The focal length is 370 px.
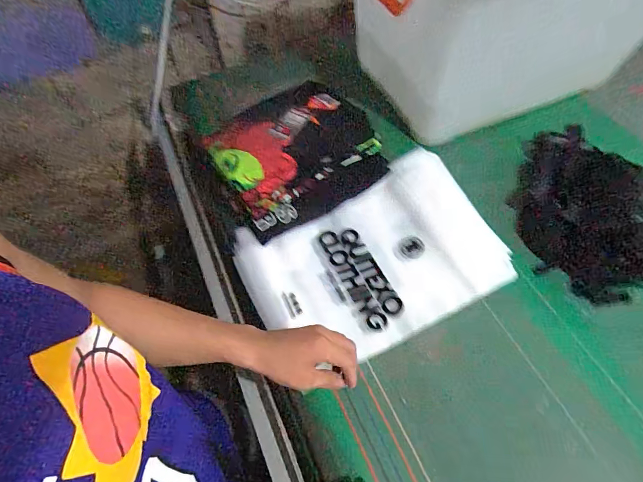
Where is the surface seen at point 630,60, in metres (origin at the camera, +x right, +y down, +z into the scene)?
(0.698, -0.407, 0.831)

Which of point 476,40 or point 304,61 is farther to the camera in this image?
point 304,61

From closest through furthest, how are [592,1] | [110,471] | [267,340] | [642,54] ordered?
[110,471], [267,340], [592,1], [642,54]

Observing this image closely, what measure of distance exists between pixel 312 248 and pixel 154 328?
0.29 meters

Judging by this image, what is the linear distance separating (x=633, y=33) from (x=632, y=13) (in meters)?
0.06

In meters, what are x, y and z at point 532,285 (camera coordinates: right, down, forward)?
(0.352, 0.074, 0.614)

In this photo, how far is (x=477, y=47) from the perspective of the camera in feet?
2.40

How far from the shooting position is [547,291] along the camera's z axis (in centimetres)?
61.1

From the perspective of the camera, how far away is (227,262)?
25.53 inches

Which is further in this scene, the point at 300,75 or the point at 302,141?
the point at 300,75

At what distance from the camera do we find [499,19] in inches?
25.74

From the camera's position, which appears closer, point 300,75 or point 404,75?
point 404,75

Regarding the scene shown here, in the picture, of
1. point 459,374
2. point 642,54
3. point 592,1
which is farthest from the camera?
point 642,54

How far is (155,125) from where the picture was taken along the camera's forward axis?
31.36 inches

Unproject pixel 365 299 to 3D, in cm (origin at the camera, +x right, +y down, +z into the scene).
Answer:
(7.0, 9.4, 58.8)

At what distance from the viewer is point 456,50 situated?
0.75 m

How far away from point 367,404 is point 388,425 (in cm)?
3.9

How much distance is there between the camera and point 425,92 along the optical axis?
889 millimetres

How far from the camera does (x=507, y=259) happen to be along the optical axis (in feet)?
1.93

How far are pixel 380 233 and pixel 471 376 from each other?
0.876 ft

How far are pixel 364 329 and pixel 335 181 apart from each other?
10.80 inches

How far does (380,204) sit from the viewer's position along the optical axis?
667 mm

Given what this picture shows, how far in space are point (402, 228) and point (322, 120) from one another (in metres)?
0.25
